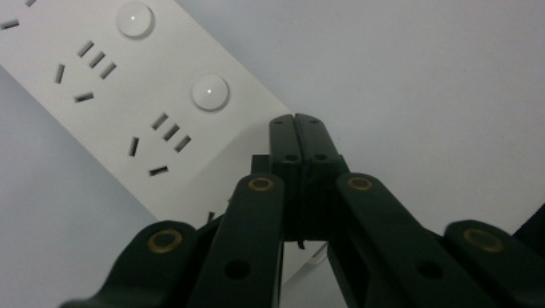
In this picture, how far from the camera is point (x=524, y=155)? Answer: 0.14 m.
Give me the range from the camera to point (x=217, y=44). Answer: 0.12 m.
Say whether point (x=343, y=211) sits closer to the lens than point (x=7, y=212) does. Yes or no? Answer: Yes.
Give me the range from the camera to point (x=193, y=239). Answer: 0.06 m.
What distance separates point (x=43, y=91) from the camera? Answer: 0.12 m.
Guess how far point (x=362, y=130) is from the lens. Answer: 0.15 m.
